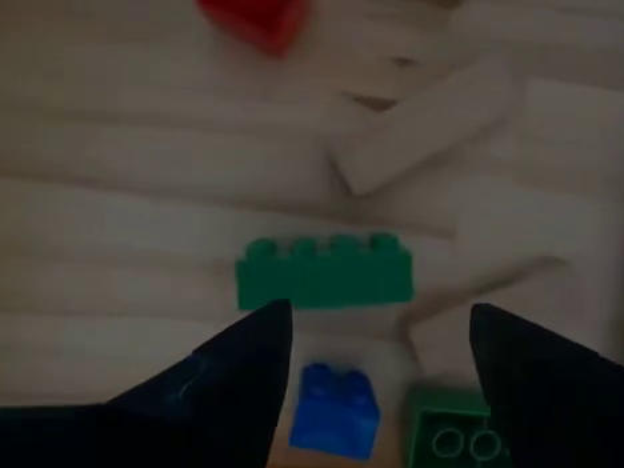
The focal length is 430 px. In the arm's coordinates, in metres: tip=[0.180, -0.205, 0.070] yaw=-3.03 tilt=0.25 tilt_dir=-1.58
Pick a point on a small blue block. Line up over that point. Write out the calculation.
Small blue block: at (331, 408)
Going straight down, the gripper lands at: (369, 277)
Error right in the image: about -0.015 m
Error up in the image: about -0.051 m
Image right, in the arm's axes = (cos(yaw), sin(yaw)) = (cos(-3.03), sin(-3.03)) = (-0.994, -0.111)
Image up, in the arm's axes = (-sin(yaw), cos(yaw)) = (0.111, -0.994)
Move = error right * image right + error up * image up = -0.015 * (-0.994, -0.111) + (-0.051) * (0.111, -0.994) = (0.009, 0.052) m
New position = tip + move = (0.180, -0.205) + (0.009, 0.052) = (0.189, -0.153) m
Distance to move = sqrt(0.009^2 + 0.052^2) = 0.053 m
Lined up before moving (within 0.02 m)? 0.053 >= 0.02, so no
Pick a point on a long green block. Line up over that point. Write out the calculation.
Long green block: at (324, 272)
Going straight down, the gripper lands at: (369, 277)
Error right in the image: about -0.017 m
Error up in the image: about 0.002 m
Image right, in the arm's axes = (cos(yaw), sin(yaw)) = (cos(-3.03), sin(-3.03)) = (-0.994, -0.111)
Image up, in the arm's axes = (-sin(yaw), cos(yaw)) = (0.111, -0.994)
Move = error right * image right + error up * image up = -0.017 * (-0.994, -0.111) + 0.002 * (0.111, -0.994) = (0.017, 0.000) m
New position = tip + move = (0.180, -0.205) + (0.017, 0.000) = (0.197, -0.205) m
Distance to move = sqrt(0.017^2 + 0.000^2) = 0.017 m
Lined up before moving (within 0.02 m)? 0.017 < 0.02, so yes
